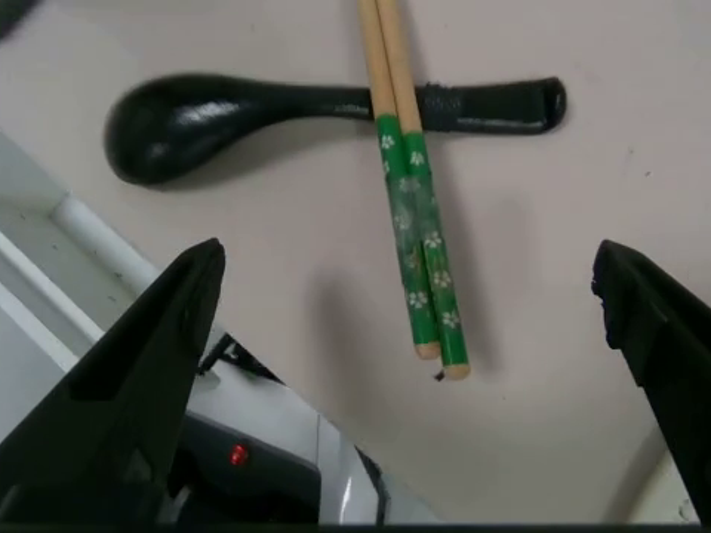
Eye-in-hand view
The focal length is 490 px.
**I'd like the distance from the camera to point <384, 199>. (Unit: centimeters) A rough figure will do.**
17

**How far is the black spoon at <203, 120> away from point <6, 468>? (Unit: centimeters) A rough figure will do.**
12

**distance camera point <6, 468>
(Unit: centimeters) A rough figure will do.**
6

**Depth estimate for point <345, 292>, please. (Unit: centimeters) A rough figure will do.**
17

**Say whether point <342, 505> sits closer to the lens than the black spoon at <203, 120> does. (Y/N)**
N.

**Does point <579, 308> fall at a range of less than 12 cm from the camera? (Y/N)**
N.

